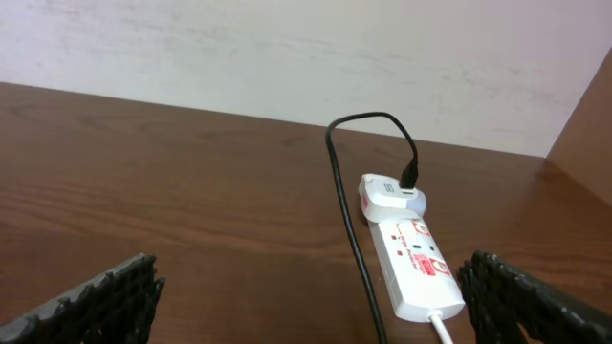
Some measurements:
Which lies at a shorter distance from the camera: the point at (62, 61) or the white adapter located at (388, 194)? The white adapter located at (388, 194)
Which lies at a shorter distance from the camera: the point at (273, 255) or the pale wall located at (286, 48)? The point at (273, 255)
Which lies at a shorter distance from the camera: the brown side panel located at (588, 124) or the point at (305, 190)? The point at (305, 190)
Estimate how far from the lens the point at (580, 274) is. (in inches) 14.3 inches
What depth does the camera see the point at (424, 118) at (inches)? 24.5 inches
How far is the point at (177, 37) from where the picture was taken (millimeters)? 545 millimeters
